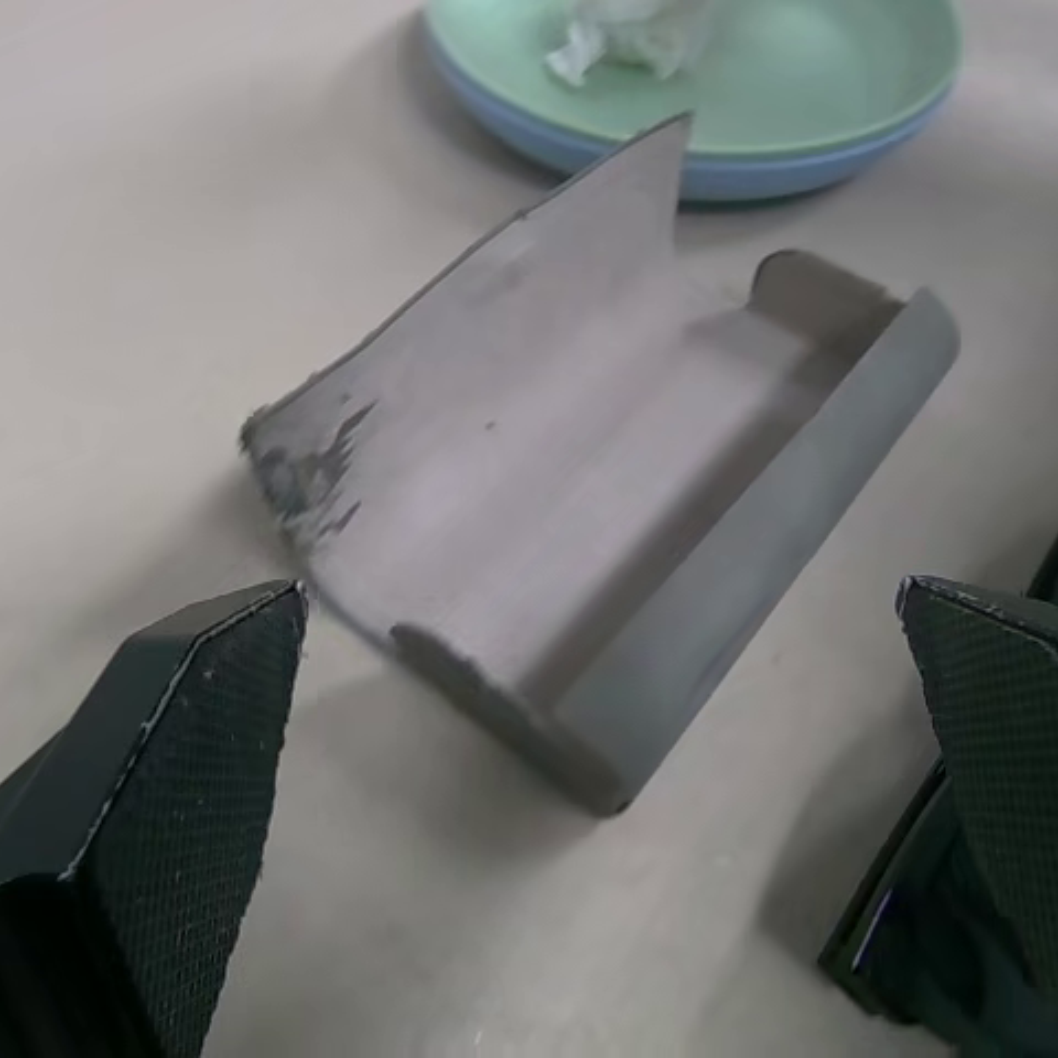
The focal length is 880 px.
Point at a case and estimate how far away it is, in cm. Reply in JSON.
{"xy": [640, 532], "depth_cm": 21.0}
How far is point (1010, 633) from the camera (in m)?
0.080
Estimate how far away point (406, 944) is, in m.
0.159
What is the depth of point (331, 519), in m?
0.196
